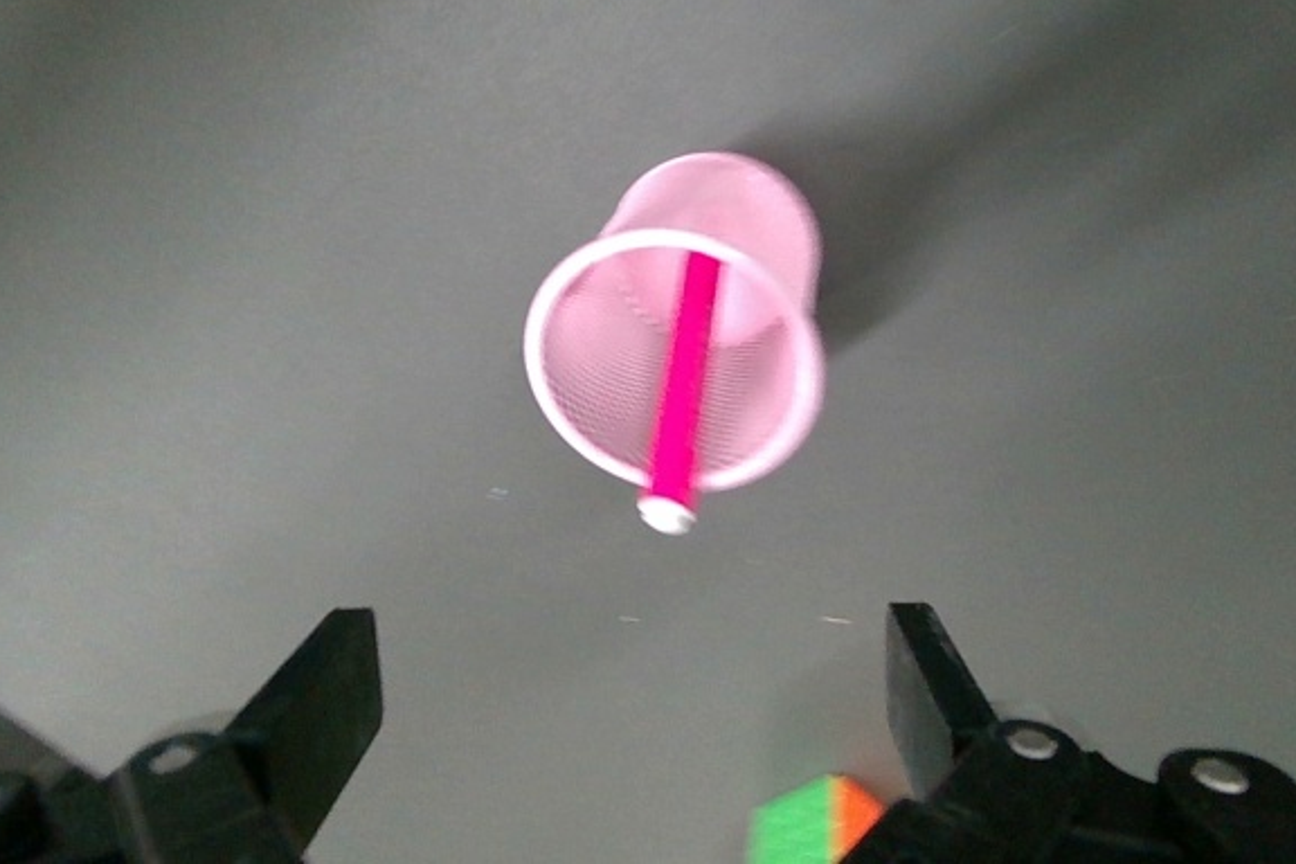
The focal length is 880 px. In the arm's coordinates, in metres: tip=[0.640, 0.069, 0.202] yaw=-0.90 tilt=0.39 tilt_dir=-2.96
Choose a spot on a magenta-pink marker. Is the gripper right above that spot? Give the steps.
Magenta-pink marker: at (685, 385)
Where the gripper would land: (759, 277)
Error right in the image ~ -0.014 m
Error up in the image ~ -0.006 m
Image right, in the arm's axes = (cos(yaw), sin(yaw)) = (cos(-0.90), sin(-0.90)) = (0.622, -0.783)
Image up, in the arm's axes = (-sin(yaw), cos(yaw)) = (0.783, 0.622)
Move = error right * image right + error up * image up = -0.014 * (0.622, -0.783) + (-0.006) * (0.783, 0.622) = (-0.013, 0.007) m
Goal = tip + move = (0.640, 0.069) + (-0.013, 0.007) = (0.627, 0.076) m
Distance to move = sqrt((-0.013)**2 + 0.007**2) = 0.015 m
Lined up (within 0.02 m)? 0.015 < 0.02, so yes
